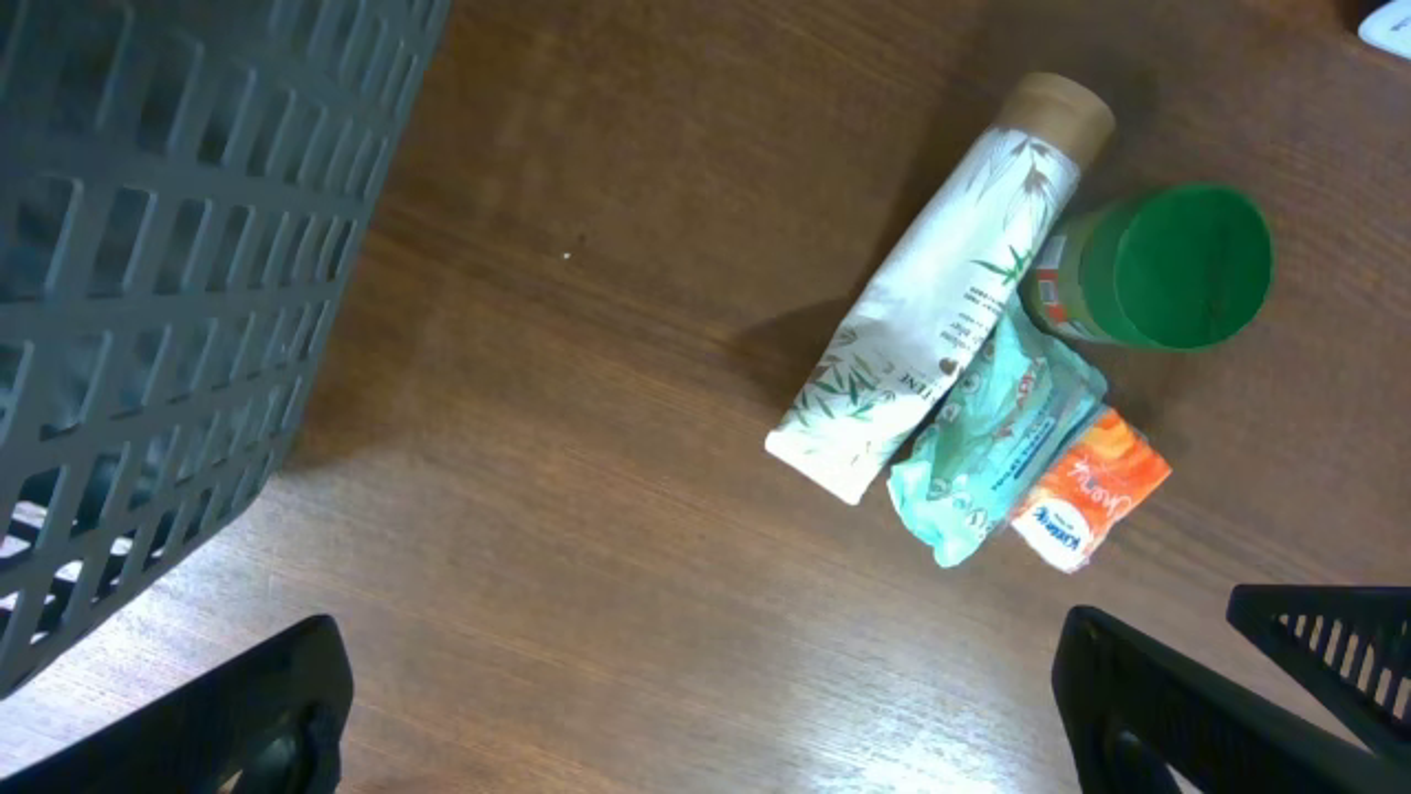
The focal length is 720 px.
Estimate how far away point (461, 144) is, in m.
0.343
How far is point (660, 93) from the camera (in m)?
0.343
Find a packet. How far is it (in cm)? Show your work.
Position in the image: (1110, 470)
Endpoints: (1035, 551), (1140, 438)
Span in pixels = √((1140 − 1035)² + (551 − 438)²) = 154 px
Real span ≈ 7.6 cm
Depth = focal length × real span / span in pixels = 720 × 7.6 / 154 = 35.5 cm
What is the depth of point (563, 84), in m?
0.340
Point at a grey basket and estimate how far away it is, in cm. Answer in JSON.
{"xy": [203, 113], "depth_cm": 17.6}
